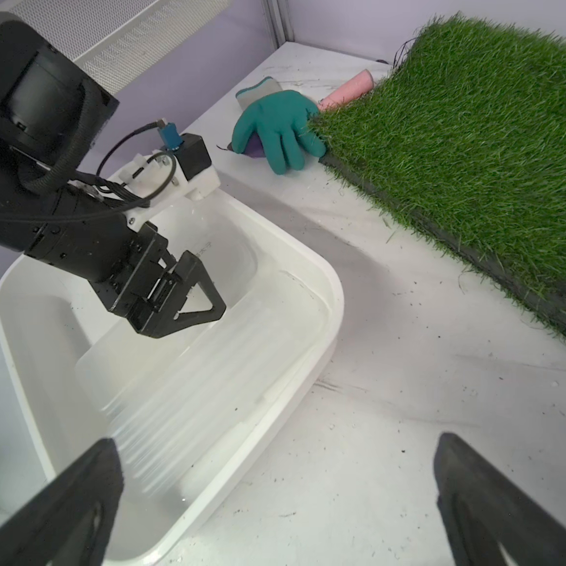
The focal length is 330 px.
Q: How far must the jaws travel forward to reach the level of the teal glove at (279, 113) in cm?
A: 44.0 cm.
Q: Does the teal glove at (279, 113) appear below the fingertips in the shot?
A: No.
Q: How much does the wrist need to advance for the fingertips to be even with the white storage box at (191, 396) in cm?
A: 16.1 cm.
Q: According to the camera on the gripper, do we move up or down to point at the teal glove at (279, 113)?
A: Up.
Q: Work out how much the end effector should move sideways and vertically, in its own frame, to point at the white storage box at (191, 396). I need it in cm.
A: 7.7 cm left and 15.0 cm down.
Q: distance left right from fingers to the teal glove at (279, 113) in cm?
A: 0.6 cm right.
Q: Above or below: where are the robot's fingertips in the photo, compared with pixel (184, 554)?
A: Above.
